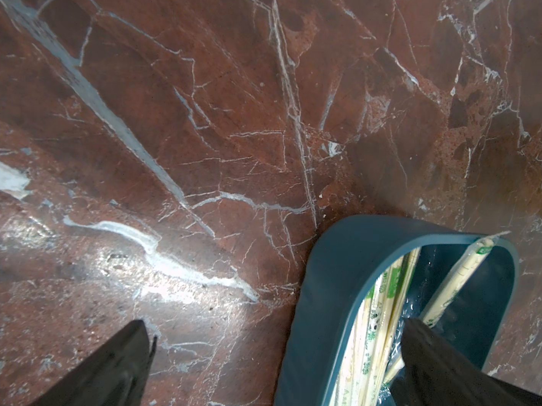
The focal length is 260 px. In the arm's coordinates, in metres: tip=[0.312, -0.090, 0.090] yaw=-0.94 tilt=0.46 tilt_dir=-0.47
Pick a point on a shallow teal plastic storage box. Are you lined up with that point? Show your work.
Shallow teal plastic storage box: pixel (360, 246)
Going straight down, the gripper lands at: (223, 239)
Gap right in the image ≈ 0.074 m
Gap up in the image ≈ 0.001 m
Image right, in the arm's axes = (cos(yaw), sin(yaw)) = (cos(-0.94), sin(-0.94)) = (0.590, -0.808)
Image up, in the arm's axes = (-sin(yaw), cos(yaw)) = (0.808, 0.590)
Move = gap right × image right + gap up × image up = 0.074 × (0.590, -0.808) + 0.001 × (0.808, 0.590) = (0.044, -0.059) m
Target = tip + move = (0.312, -0.090) + (0.044, -0.059) = (0.356, -0.149) m
Length of the move = √(0.044² + (-0.059)²) = 0.074 m
Lined up (within 0.02 m)? 0.074 ≥ 0.02, so no
